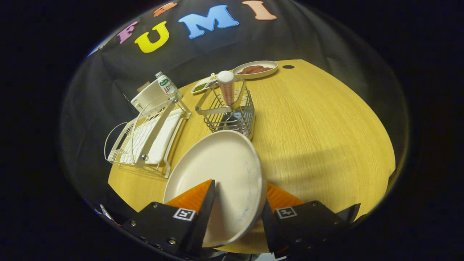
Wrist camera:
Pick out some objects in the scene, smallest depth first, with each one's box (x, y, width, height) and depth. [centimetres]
1. bottle with white cap: [218, 71, 17, 34], 8.5 cm
2. white dish rack: [104, 94, 87, 85], 25.2 cm
3. white plastic bottle: [156, 71, 26, 28], 42.6 cm

